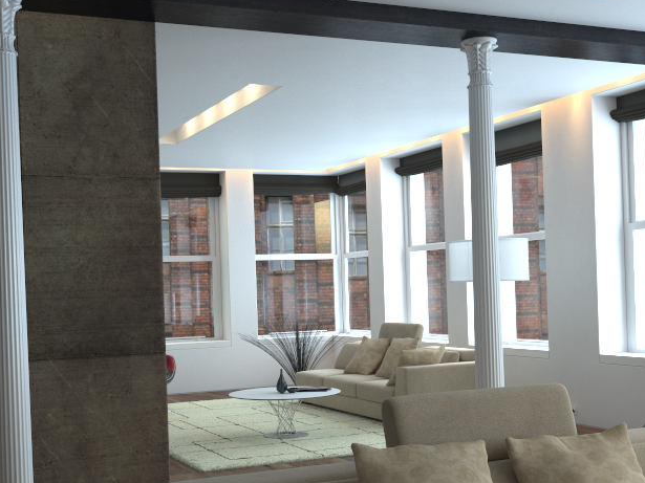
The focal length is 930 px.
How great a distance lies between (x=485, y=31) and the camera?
585 centimetres

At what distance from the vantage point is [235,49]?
6427 mm

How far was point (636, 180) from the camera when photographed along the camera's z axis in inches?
335

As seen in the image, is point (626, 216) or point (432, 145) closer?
point (626, 216)

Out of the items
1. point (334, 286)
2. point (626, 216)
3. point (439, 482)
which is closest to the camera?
point (439, 482)

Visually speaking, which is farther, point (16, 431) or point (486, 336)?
point (486, 336)

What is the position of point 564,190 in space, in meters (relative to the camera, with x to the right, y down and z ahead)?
(2.26, -0.47, 8.81)

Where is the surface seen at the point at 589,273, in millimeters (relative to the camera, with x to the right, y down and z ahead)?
(2415, 298, 8503)

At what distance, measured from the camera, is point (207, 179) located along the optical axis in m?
12.9

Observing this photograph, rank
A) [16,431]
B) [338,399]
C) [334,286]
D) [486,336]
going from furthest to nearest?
[334,286]
[338,399]
[486,336]
[16,431]

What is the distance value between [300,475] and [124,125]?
2.76 m

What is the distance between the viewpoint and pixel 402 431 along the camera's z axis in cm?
324

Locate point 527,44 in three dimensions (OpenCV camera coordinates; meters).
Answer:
(1.33, -1.28, 6.20)

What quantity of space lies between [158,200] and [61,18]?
113 cm

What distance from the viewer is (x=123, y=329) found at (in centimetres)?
519

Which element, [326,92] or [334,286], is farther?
[334,286]

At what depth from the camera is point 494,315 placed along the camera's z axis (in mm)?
5906

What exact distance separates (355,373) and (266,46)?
16.2 feet

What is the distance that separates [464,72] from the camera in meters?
7.41

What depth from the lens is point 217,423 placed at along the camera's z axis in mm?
9214

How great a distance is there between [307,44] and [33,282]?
2.54m

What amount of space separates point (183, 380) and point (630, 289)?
20.2ft

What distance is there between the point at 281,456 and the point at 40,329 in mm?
2884
